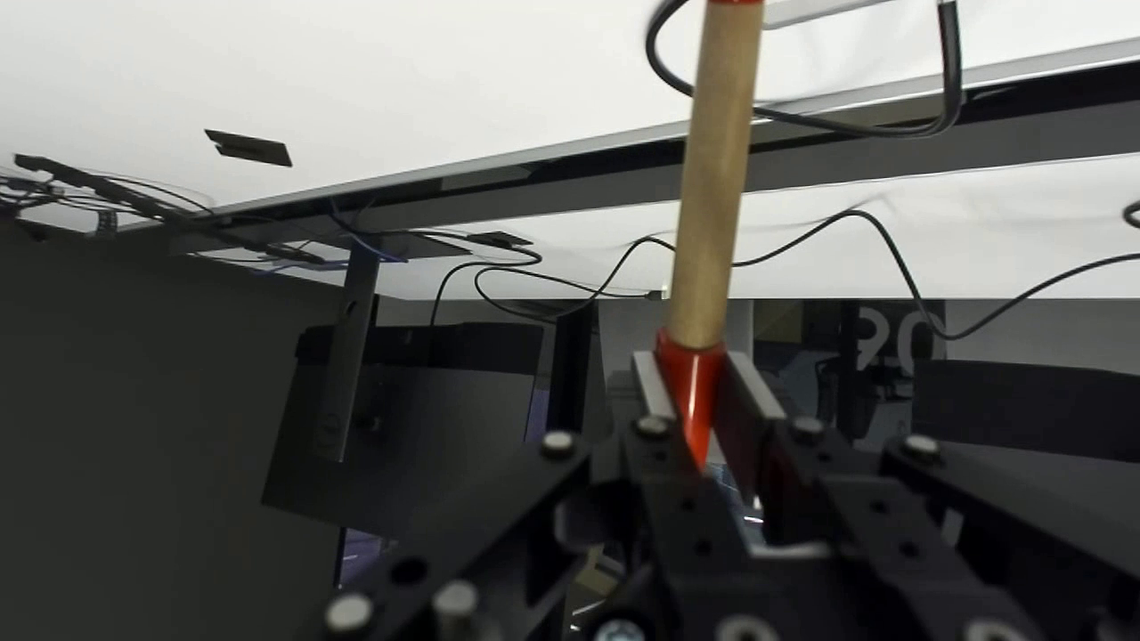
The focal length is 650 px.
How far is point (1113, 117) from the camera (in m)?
0.49
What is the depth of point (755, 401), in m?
0.14
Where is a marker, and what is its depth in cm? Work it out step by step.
Location: (717, 179)
Edges: (678, 227), (736, 235)
Span in pixels = √((736 − 678)² + (235 − 227)²) = 59 px
Physical span ≈ 1.4 cm
Depth = focal length × physical span / span in pixels = 650 × 1.4 / 59 = 15.4 cm
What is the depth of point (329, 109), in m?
0.58
